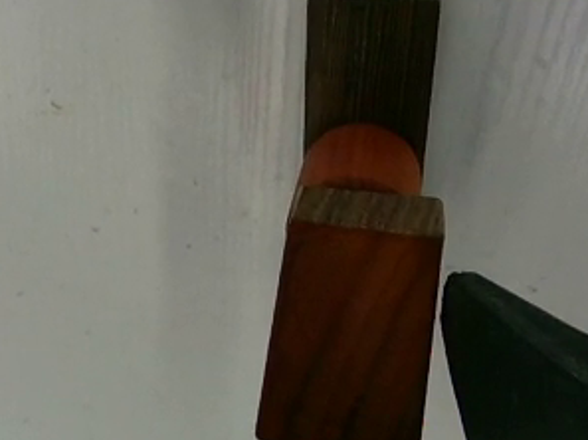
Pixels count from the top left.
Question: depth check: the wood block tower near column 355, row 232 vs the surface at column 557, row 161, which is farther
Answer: The surface at column 557, row 161

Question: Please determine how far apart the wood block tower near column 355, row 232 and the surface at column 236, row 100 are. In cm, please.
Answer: 8.9 centimetres

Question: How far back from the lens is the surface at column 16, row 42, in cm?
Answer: 22.8 centimetres

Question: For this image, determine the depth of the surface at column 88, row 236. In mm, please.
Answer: 257 millimetres

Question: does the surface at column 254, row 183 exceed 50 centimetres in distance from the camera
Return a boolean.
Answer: False

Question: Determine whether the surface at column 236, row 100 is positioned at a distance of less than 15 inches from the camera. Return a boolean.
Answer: True

